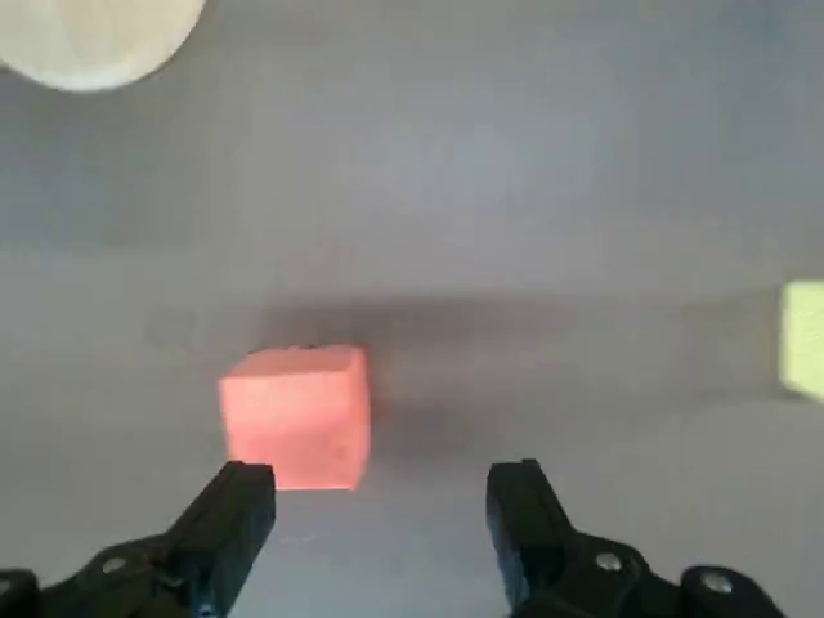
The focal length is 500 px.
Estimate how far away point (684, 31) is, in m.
0.26
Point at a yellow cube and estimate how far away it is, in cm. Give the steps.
Position in the image: (805, 339)
Edge pixels: (800, 281), (800, 393)
Size in pixels = 393 - 281 = 112 px
Physical size: about 6.4 cm
Distance from the camera = focal length * physical size / size in pixels = 500 * 6.4 / 112 = 28.6 cm
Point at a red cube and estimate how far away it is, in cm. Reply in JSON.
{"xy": [300, 415], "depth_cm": 23.5}
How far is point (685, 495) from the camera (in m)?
0.30
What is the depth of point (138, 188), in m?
0.28
